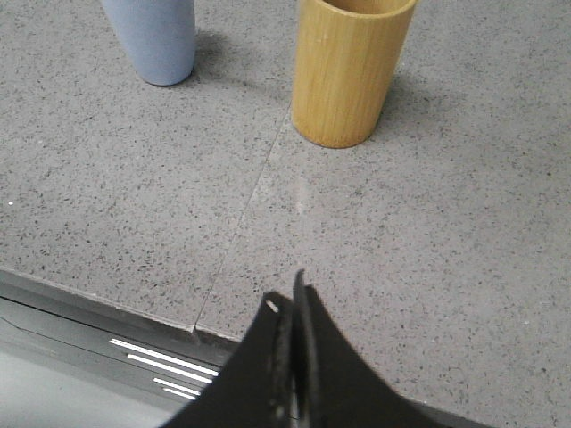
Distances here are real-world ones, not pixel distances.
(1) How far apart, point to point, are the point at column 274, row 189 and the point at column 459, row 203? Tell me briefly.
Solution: About 15.2 cm apart.
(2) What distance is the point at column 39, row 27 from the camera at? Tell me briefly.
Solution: 46.4 cm.
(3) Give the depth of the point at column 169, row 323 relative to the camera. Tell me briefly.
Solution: Approximately 30.1 cm.
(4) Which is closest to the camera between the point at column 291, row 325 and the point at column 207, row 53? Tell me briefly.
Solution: The point at column 291, row 325 is closest.
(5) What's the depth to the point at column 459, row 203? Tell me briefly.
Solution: Its depth is about 36.2 cm.
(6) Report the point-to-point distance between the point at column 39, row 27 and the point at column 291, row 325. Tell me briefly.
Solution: My estimate is 49.7 cm.
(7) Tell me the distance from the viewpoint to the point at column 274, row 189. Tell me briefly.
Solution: Approximately 36.4 cm.
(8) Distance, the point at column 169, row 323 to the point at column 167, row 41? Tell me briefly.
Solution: I get 23.0 cm.
